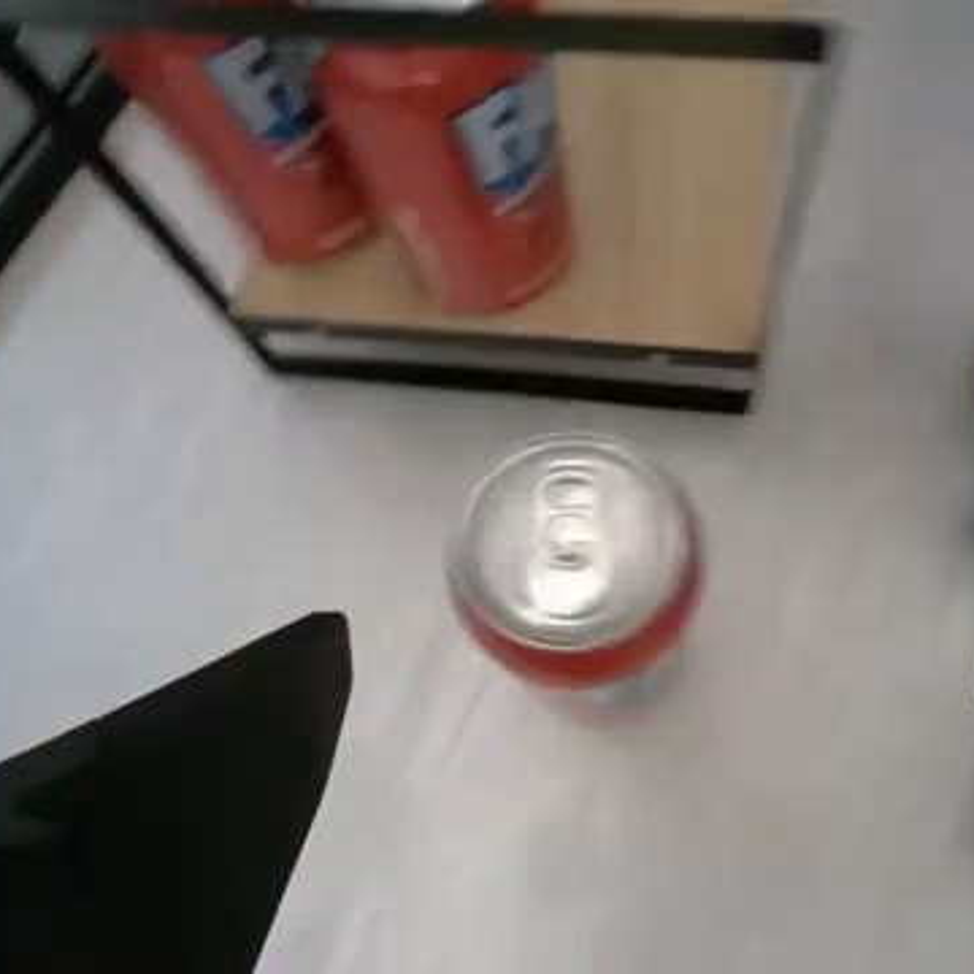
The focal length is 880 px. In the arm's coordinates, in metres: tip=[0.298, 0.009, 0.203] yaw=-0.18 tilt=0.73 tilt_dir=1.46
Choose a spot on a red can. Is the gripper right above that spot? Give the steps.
Red can: at (442, 109)
Spot straight below the gripper: (645, 776)
Error right in the picture ≈ -0.048 m
Error up in the picture ≈ 0.148 m
Picture right, in the arm's axes = (cos(yaw), sin(yaw)) = (cos(-0.18), sin(-0.18)) = (0.984, -0.179)
Picture up, in the arm's axes = (-sin(yaw), cos(yaw)) = (0.179, 0.984)
Move = error right × picture right + error up × picture up = -0.048 × (0.984, -0.179) + 0.148 × (0.179, 0.984) = (-0.021, 0.154) m
Goal = tip + move = (0.298, 0.009) + (-0.021, 0.154) = (0.277, 0.163) m
Distance to move = √((-0.021)² + 0.154²) = 0.155 m
Lined up (within 0.02 m)? 0.155 ≥ 0.02, so no
